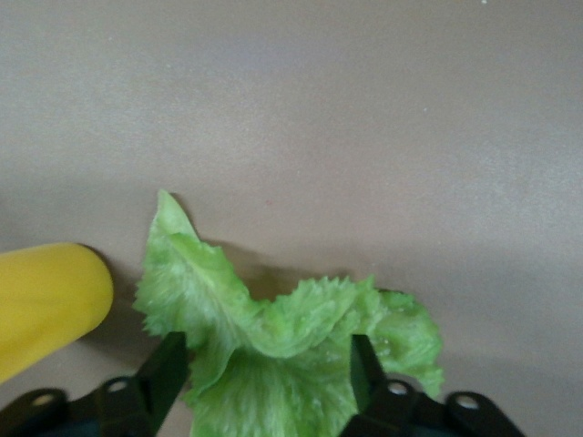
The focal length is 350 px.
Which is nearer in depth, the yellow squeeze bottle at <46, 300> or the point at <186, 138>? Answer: Between the point at <186, 138> and the yellow squeeze bottle at <46, 300>, the nearer to the camera turns out to be the yellow squeeze bottle at <46, 300>.
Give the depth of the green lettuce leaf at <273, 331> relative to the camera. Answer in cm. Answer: The green lettuce leaf at <273, 331> sits 14.7 cm from the camera.
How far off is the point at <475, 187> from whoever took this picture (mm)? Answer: In this image, the depth of the point at <475, 187> is roughly 165 mm.
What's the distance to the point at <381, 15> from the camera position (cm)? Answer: The camera is separated from the point at <381, 15> by 16.1 cm.
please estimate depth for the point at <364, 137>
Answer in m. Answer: In this image, the depth of the point at <364, 137> is roughly 0.165 m.
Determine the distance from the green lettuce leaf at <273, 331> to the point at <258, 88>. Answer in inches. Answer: The green lettuce leaf at <273, 331> and the point at <258, 88> are 4.3 in apart.
